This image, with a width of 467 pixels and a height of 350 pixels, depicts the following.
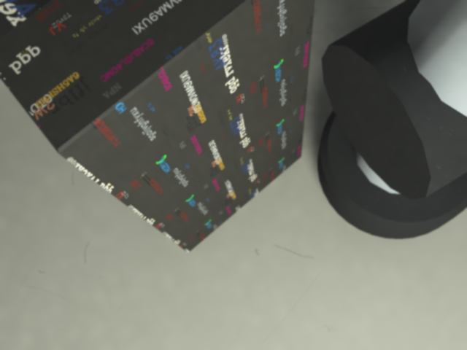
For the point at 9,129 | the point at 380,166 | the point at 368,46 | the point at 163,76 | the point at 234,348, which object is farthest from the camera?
the point at 9,129

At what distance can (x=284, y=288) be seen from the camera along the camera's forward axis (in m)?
0.302

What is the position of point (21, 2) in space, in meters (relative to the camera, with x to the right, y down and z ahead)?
(-0.110, -0.089, 0.259)

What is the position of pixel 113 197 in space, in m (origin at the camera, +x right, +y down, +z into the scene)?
(-0.079, 0.015, 0.330)

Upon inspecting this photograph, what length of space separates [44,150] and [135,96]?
0.757 ft

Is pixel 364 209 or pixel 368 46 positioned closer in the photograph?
pixel 368 46

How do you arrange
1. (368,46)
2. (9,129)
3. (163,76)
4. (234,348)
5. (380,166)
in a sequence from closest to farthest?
1. (163,76)
2. (368,46)
3. (380,166)
4. (234,348)
5. (9,129)

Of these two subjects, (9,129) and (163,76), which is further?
(9,129)

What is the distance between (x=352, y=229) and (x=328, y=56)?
138 millimetres

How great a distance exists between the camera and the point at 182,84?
0.152m

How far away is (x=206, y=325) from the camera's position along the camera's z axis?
30.1 centimetres

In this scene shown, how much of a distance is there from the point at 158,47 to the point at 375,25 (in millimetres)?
89

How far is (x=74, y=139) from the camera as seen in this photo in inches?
5.34

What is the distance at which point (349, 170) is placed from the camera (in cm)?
28.4

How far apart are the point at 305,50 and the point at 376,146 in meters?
0.050

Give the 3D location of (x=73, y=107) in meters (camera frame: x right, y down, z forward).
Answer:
(-0.044, -0.019, 0.138)

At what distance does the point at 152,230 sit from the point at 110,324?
6.3cm

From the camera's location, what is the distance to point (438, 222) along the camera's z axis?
0.895 feet

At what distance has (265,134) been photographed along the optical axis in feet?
0.791

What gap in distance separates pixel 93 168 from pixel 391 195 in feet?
0.592

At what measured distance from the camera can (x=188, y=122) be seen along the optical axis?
174 mm

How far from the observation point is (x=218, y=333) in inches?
11.76
